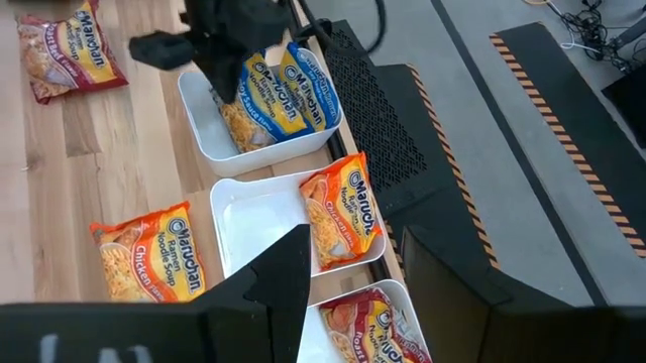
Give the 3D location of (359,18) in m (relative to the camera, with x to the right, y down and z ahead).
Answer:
(0.186, -0.960, 1.883)

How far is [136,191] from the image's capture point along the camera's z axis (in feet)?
1.447

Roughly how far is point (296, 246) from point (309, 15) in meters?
0.579

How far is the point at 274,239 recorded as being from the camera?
1.502ft

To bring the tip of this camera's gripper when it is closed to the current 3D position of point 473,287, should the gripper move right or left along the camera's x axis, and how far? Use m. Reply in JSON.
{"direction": "right", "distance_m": 0.018}

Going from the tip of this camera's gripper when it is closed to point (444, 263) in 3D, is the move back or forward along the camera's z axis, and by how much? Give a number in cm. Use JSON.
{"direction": "back", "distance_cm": 3.4}

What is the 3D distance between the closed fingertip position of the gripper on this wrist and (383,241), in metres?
0.308

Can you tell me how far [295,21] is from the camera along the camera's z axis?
588mm

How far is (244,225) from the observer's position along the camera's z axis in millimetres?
455

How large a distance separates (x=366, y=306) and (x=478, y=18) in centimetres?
230.8

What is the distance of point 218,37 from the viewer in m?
0.341

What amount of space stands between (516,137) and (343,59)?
4.323ft

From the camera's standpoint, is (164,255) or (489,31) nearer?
(164,255)

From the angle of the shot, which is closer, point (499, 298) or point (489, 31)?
point (499, 298)

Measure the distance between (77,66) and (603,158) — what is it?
2.424 metres

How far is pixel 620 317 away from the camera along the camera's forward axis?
0.035 metres

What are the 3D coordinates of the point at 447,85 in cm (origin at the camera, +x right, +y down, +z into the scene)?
(67.6, -55.7, 183.3)

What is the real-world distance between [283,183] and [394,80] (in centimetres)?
144.2

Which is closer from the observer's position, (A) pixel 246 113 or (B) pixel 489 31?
(A) pixel 246 113

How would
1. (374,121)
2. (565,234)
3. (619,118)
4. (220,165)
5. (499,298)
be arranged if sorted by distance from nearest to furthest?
1. (499,298)
2. (220,165)
3. (374,121)
4. (565,234)
5. (619,118)

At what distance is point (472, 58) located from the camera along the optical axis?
6.427 feet

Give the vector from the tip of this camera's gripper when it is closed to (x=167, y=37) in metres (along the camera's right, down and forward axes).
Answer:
(-0.161, -0.155, 0.192)

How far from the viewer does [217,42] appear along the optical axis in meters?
0.343

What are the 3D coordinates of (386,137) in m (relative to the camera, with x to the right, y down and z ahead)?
(0.159, -0.127, 0.894)

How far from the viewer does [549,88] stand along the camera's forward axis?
2.014m

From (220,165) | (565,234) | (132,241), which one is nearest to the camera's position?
(132,241)

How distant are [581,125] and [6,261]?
2.516 metres
